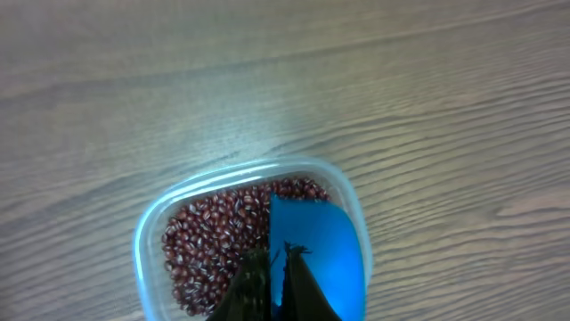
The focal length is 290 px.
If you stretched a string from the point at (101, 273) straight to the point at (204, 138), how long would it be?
The distance is about 149 mm.

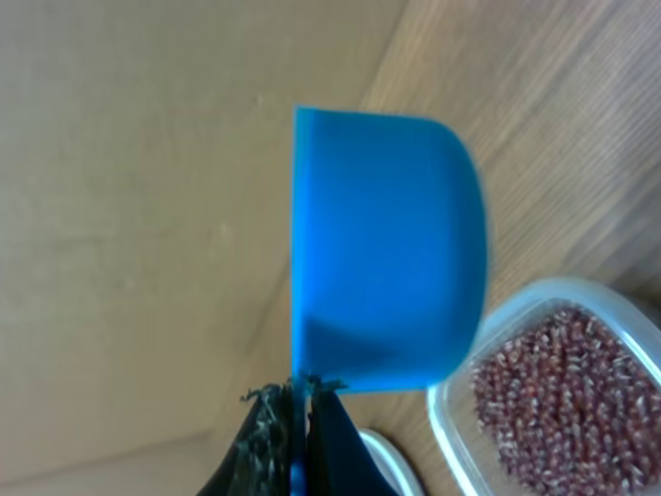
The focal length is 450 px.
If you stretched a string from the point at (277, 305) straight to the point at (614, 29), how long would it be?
The distance is about 544 mm.

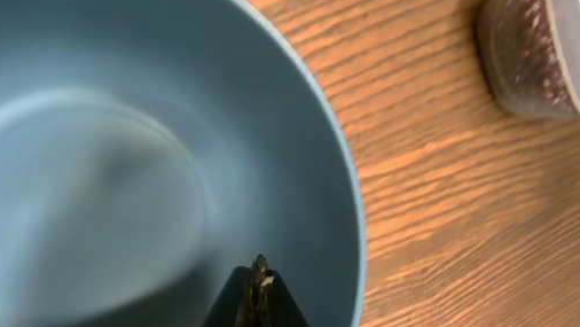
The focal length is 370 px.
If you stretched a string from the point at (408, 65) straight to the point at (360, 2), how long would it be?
The distance is about 48 mm.

